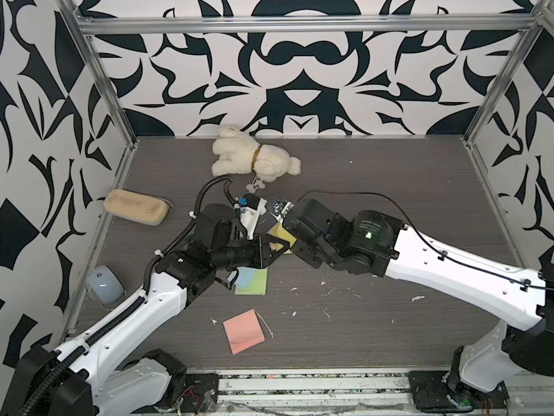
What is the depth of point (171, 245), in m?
0.627
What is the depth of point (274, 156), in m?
1.043
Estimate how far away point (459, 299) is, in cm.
47.3
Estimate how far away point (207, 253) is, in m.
0.615
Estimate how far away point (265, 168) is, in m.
1.029
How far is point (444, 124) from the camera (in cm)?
121.6
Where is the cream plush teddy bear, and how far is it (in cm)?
(235, 151), 105.3 cm
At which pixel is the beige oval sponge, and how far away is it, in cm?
(148, 209), 99.0 cm
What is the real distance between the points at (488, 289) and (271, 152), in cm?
71.9
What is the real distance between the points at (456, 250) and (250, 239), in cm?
38.0
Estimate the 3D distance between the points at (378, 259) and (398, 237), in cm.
4.3
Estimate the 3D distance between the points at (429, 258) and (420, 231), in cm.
4.0
